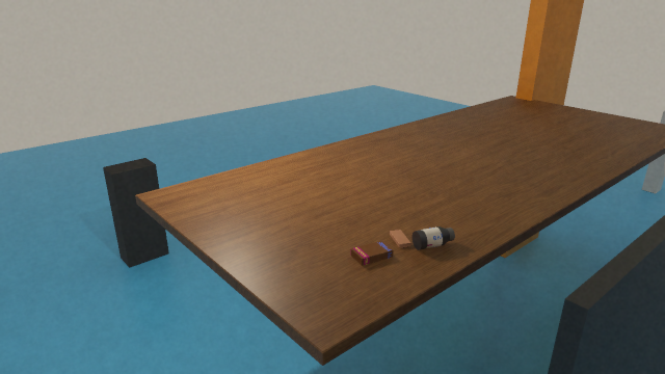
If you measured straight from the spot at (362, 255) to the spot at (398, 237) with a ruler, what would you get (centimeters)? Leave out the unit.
12.8
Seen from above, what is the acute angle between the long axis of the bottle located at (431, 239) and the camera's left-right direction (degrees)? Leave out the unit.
20
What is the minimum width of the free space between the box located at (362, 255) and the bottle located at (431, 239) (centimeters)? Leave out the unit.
6.5
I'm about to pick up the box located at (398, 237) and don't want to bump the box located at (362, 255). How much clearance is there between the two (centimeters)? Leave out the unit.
3.4
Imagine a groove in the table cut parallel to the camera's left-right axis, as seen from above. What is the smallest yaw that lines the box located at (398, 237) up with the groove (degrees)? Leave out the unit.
76
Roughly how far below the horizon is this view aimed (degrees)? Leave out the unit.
23
